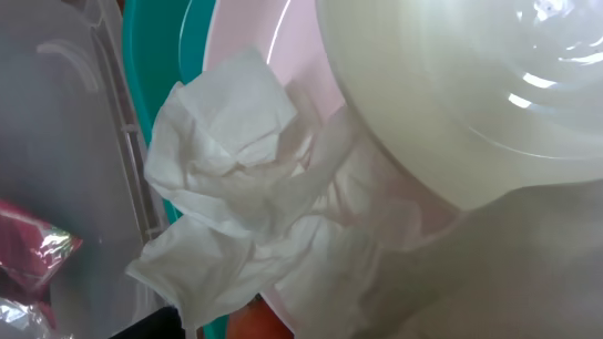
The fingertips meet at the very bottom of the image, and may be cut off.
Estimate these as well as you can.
[request] Before approaching the white napkin at pixel (294,201), how far must I move horizontally and vertically to be lined up?
[reply] 0.008 metres to the left; 0.031 metres up
[request] Ignoring left-right and up-down, how far ahead of the fingers along the approach axis is the white napkin at pixel (294,201)?
[reply] 0.013 metres
